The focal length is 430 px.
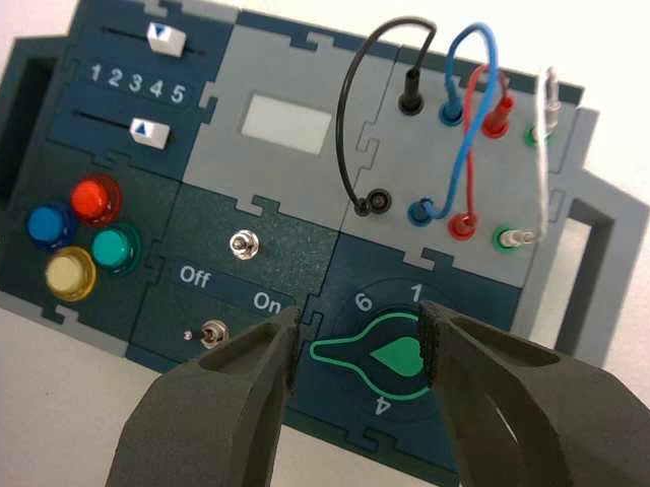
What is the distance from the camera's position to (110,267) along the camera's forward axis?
25.3 cm

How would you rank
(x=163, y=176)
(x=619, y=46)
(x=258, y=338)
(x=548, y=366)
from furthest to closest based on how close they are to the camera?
(x=619, y=46), (x=163, y=176), (x=258, y=338), (x=548, y=366)

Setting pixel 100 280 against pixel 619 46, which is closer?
pixel 100 280

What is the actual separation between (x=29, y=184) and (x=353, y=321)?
22.2 centimetres

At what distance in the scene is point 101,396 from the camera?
1.153 feet

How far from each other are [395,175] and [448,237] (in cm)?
4.4

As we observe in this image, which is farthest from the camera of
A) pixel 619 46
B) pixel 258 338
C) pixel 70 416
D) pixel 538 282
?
pixel 70 416

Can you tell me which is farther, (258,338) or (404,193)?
(404,193)

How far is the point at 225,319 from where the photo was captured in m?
0.245

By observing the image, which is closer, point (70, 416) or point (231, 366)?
point (231, 366)

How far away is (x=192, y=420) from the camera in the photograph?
7.1 cm

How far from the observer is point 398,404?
223mm

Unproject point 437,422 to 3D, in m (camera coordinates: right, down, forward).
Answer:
(0.058, 0.092, 0.219)

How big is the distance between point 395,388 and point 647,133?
253mm

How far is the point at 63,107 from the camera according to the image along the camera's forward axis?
0.275m

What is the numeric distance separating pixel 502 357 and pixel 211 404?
0.061m

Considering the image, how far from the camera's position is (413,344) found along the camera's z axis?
0.674 feet

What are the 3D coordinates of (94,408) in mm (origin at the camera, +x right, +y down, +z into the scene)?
(-187, 135, 352)

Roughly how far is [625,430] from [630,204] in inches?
7.20

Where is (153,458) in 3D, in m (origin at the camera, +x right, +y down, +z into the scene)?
(-0.027, 0.034, 0.069)

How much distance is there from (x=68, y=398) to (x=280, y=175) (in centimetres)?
27.4

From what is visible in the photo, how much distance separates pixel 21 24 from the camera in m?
0.392

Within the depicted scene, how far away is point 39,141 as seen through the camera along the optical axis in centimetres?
27.7
